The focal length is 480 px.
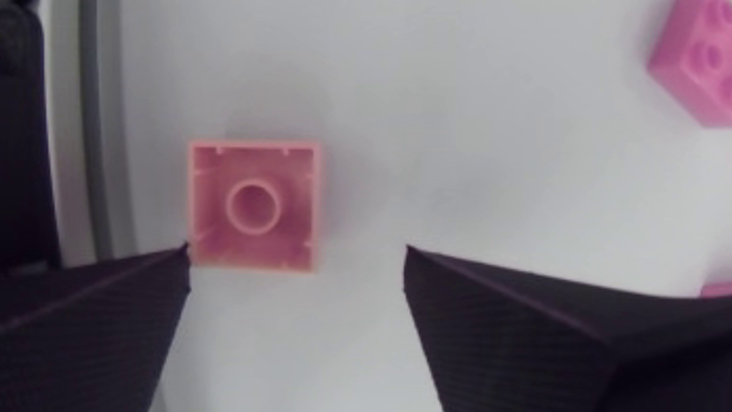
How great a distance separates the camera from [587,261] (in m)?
0.135

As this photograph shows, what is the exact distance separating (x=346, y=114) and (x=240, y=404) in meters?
0.098

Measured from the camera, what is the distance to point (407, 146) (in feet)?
0.427

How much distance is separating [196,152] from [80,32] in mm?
46

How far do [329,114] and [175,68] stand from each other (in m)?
0.047

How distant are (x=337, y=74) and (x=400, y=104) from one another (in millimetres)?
19

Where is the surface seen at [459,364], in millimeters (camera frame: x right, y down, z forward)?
(19, 31, 89)

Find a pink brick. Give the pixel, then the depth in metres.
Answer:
(259, 202), 0.113 metres

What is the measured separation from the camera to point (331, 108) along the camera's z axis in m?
0.129

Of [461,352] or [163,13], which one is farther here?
[163,13]

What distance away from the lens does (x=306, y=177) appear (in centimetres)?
11.2

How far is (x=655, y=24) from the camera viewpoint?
0.123 metres

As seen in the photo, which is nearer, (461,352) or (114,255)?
(461,352)

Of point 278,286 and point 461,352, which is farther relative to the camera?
point 278,286

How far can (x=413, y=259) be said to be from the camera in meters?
0.112

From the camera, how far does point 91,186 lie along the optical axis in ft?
0.363

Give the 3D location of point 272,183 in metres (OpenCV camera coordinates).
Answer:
(-0.022, -0.005, 0.111)

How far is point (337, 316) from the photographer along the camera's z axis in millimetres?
138
